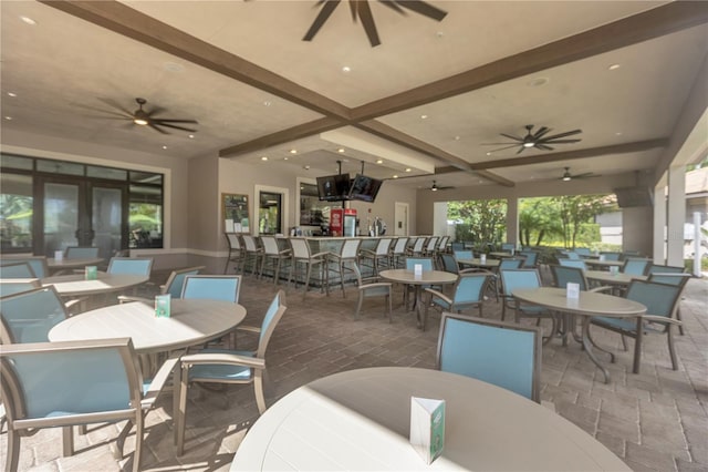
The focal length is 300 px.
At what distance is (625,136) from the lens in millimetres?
6105

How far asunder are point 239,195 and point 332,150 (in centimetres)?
300

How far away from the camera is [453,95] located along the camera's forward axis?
13.3 feet

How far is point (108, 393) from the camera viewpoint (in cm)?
133

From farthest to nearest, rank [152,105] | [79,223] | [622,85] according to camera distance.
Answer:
[79,223], [152,105], [622,85]

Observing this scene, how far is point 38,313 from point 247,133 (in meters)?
5.05

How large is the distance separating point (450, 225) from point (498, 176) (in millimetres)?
5007

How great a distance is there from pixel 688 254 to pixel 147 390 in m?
13.8

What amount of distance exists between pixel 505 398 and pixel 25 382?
1.91 metres

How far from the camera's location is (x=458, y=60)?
3520mm

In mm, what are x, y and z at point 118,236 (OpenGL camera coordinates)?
(-5917, -14, -7555)

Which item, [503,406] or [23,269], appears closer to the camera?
[503,406]

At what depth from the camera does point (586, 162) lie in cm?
796

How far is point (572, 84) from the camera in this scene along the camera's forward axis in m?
4.00

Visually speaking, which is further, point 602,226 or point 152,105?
point 602,226

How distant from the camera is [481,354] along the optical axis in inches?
57.4

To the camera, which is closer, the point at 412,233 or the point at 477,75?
the point at 477,75

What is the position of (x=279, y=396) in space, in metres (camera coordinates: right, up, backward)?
(-0.57, -1.22, -2.29)

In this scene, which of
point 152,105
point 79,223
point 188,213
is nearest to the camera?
point 152,105

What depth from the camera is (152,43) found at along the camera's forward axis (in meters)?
3.05

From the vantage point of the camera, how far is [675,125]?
5.30 meters

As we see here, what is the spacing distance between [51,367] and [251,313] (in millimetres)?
3299

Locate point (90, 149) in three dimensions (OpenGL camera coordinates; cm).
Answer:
(-613, 202, -697)
